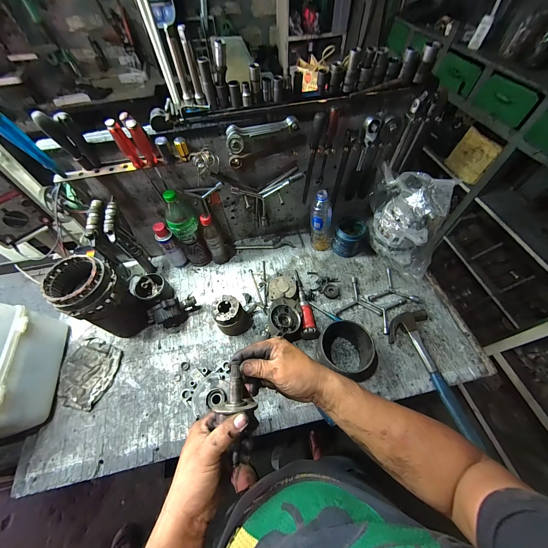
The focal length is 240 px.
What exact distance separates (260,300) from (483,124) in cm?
132.6

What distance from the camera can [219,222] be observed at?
753mm

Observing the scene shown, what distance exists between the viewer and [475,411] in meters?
1.207

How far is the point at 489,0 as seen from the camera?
1077 millimetres

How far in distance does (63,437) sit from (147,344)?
253mm

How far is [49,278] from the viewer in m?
0.527

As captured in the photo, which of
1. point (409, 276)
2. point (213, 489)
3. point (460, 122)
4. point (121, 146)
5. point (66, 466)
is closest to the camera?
point (213, 489)

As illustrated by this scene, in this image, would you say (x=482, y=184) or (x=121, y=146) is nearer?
(x=121, y=146)

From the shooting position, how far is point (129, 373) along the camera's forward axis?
2.044 feet

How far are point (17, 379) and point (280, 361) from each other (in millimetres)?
611

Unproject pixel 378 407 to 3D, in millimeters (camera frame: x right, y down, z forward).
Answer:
(152, 194, 343)

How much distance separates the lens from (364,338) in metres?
0.557

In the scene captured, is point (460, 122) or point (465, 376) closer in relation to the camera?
point (465, 376)

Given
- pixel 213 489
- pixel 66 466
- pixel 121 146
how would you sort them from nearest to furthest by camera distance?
pixel 213 489 → pixel 121 146 → pixel 66 466

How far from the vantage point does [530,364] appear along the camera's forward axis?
94.2 cm

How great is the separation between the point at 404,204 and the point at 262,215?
37.9cm

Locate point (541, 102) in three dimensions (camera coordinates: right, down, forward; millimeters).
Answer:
(991, -635, 880)

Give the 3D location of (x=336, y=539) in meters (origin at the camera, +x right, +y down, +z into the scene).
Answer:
(0.061, 0.260, 0.233)

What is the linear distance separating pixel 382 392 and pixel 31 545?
169.3cm

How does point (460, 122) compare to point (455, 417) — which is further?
point (460, 122)

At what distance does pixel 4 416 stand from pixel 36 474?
0.152 meters

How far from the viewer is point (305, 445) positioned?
121.9cm

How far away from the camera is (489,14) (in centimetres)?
107.6
